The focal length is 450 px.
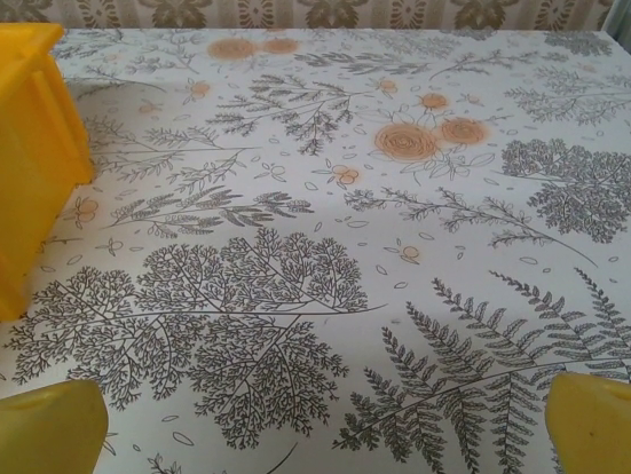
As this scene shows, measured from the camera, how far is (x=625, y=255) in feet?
0.734

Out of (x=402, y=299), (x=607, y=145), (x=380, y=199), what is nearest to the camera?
(x=402, y=299)

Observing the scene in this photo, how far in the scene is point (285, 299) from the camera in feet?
0.677

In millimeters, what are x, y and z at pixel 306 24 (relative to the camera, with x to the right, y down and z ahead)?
(-8, -199, 414)

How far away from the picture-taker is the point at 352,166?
0.885 feet

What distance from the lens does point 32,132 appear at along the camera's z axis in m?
0.204

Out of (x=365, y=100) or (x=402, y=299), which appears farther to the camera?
(x=365, y=100)

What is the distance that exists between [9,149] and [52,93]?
0.121 feet

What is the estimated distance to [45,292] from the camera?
0.208 metres

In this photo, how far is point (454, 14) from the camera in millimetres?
411

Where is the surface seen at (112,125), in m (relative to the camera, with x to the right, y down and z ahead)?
(-0.135, -0.074, 0.297)

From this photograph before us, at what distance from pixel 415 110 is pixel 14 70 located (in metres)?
0.234

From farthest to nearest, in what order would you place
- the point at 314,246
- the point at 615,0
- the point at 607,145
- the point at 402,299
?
1. the point at 615,0
2. the point at 607,145
3. the point at 314,246
4. the point at 402,299

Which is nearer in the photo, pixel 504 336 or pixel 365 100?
pixel 504 336

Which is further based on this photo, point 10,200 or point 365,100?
point 365,100

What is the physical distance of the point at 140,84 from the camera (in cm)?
33.2

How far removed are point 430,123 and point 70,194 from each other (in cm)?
22.7

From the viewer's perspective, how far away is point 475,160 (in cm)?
27.4

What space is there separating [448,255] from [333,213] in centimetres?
6.4

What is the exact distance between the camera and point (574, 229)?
23.6cm

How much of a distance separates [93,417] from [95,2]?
41.6 cm

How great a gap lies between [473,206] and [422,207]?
0.096ft

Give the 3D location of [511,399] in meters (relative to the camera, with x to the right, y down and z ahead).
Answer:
(0.077, 0.064, 0.175)
